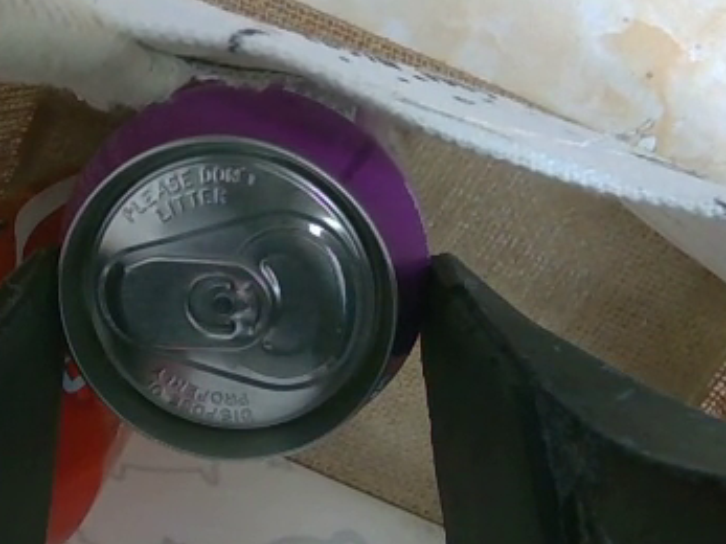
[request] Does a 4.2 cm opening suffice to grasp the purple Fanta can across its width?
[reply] no
